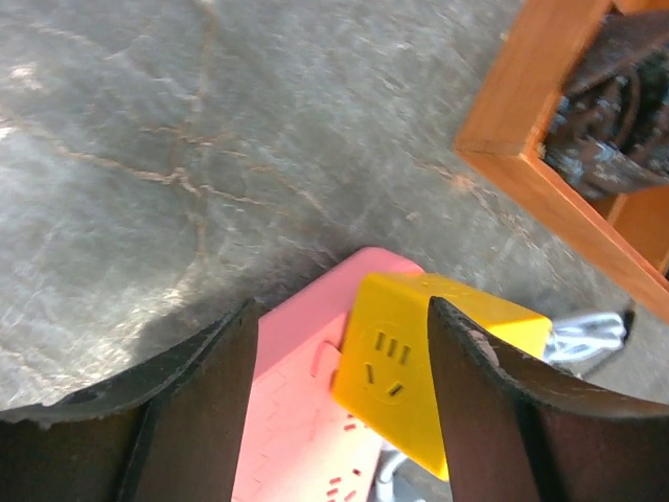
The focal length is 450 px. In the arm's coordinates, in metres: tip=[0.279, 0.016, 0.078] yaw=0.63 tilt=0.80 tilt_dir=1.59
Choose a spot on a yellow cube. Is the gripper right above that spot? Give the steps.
Yellow cube: pixel (384, 391)
Going straight down, the gripper lands at: (265, 260)
Gap right in the image: about 0.021 m
Gap up in the image: about -0.040 m
Image right, in the arm's axes = (cos(yaw), sin(yaw)) = (cos(0.63), sin(0.63)) = (0.808, 0.589)
Image up, in the arm's axes = (-sin(yaw), cos(yaw)) = (-0.589, 0.808)
Move = gap right * image right + gap up * image up = 0.021 * (0.808, 0.589) + (-0.040) * (-0.589, 0.808) = (0.041, -0.020) m
Target = tip + move = (0.279, 0.016) + (0.041, -0.020) = (0.320, -0.004) m
Distance to move = sqrt(0.041^2 + (-0.020)^2) = 0.046 m
Lined up (within 0.02 m)? 0.046 >= 0.02, so no
